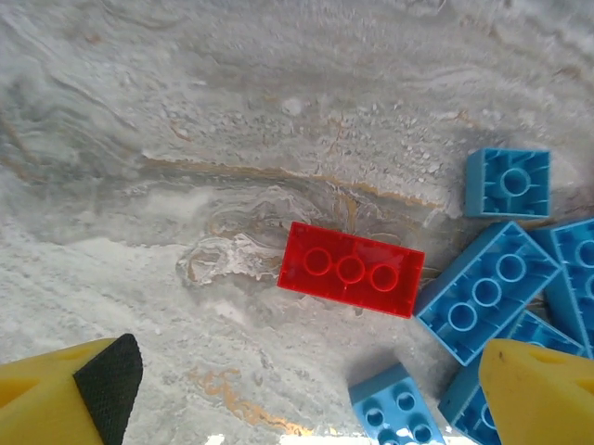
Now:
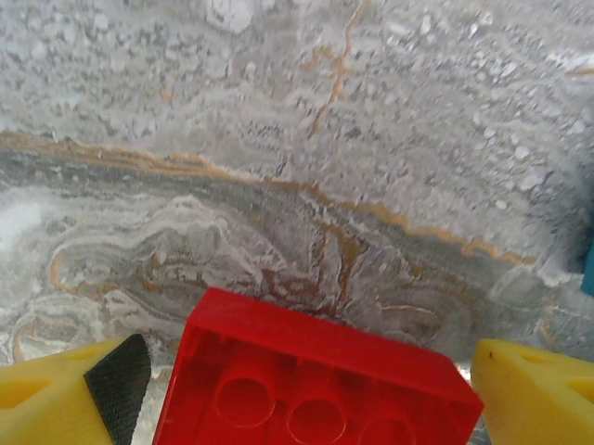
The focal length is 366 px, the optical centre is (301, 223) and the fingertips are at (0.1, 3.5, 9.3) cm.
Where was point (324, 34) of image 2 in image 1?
[331, 113]
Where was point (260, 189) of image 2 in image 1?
[307, 180]
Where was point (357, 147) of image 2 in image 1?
[350, 159]
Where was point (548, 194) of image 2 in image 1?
[443, 173]
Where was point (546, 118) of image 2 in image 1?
[434, 140]
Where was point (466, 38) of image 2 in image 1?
[392, 110]
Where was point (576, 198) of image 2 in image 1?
[457, 174]
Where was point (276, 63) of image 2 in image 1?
[311, 126]
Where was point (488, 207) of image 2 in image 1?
[415, 181]
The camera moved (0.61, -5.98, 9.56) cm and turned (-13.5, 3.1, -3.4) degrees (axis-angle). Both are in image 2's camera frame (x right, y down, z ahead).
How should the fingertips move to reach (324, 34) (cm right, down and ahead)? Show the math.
In image 1: (331, 113)
Lens distortion: small
Corrected for the turn = (331, 113) rotated by (13.5, -3.1, 3.4) degrees = (323, 12)
Parallax in y = 12 − 34 = -22 px
Pixels from centre = 12 − 223 = -211 px
Depth = (focal length × move down − pixels from centre × move ahead) ÷ parallax = (366 × (-5.98) − (-211) × 9.56) ÷ (-22) = (-2188.68 − (-2017.16)) ÷ (-22) = -171.52 ÷ (-22) = 7.8 cm
Right of the camera = (x − centre x) × depth ÷ focal length = (324 − 301) × 7.8 ÷ 366 = 0.5 cm
Down from the camera = (y − centre y) × depth ÷ focal length = (34 − 223) × 7.8 ÷ 366 = -4.0 cm
Offset = (right, down, depth) − fingertips = (0.5, -4.0, 7.8) − (0.1, 3.5, 9.3) = (0.4, -7.5, -1.5) cm
Between the fingers? no
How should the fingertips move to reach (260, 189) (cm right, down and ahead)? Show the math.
In image 1: (307, 180)
Lens distortion: small
Corrected for the turn = (307, 180) rotated by (13.5, -3.1, 3.4) degrees = (292, 88)
Parallax in y = 88 − 189 = -101 px
Pixels from centre = 88 − 223 = -135 px
Depth = (focal length × move down − pixels from centre × move ahead) ÷ parallax = (366 × (-5.98) − (-135) × 9.56) ÷ (-101) = (-2188.68 − (-1290.6)) ÷ (-101) = -898.08 ÷ (-101) = 8.9 cm
Right of the camera = (x − centre x) × depth ÷ focal length = (260 − 301) × 8.9 ÷ 366 = -1.0 cm
Down from the camera = (y − centre y) × depth ÷ focal length = (189 − 223) × 8.9 ÷ 366 = -0.8 cm
Offset = (right, down, depth) − fingertips = (-1.0, -0.8, 8.9) − (0.1, 3.5, 9.3) = (-1.1, -4.3, -0.4) cm
Between the fingers? no
